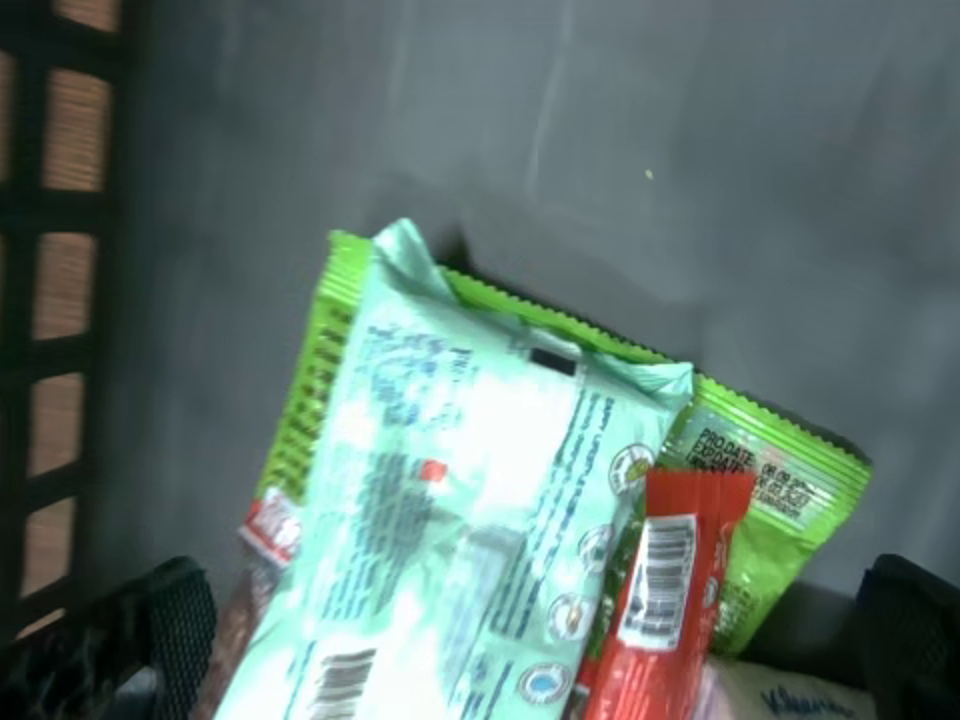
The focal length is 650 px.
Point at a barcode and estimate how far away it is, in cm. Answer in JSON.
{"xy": [665, 559], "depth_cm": 15.1}
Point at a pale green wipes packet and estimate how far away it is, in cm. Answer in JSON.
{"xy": [491, 439], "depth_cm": 14.3}
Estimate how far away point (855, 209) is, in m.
0.15
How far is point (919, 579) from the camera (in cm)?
8.2
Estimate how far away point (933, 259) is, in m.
0.15
